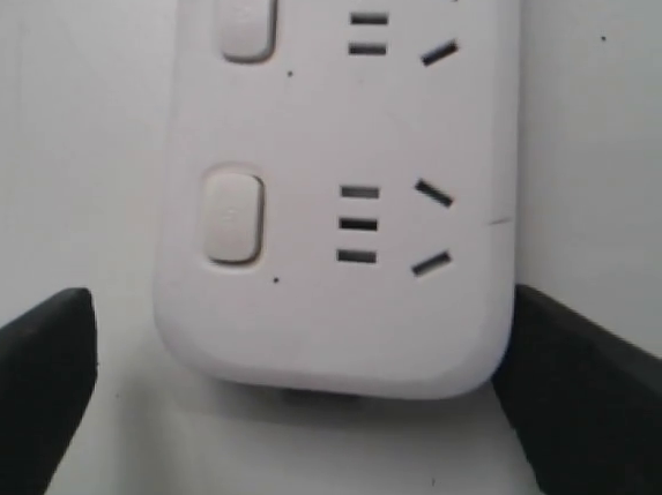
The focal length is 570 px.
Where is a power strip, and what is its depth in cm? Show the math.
Pixel: (340, 229)
Edge pixels: (167, 165), (516, 173)
Span in the image = sqrt((516 - 167)**2 + (173 - 165)**2) = 349 px
Physical span ~ 7.0 cm
Depth = focal length * physical span / span in the image = 570 * 7.0 / 349 = 11.4 cm
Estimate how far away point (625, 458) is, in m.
0.08
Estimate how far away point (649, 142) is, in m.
0.14
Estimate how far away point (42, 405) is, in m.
0.10
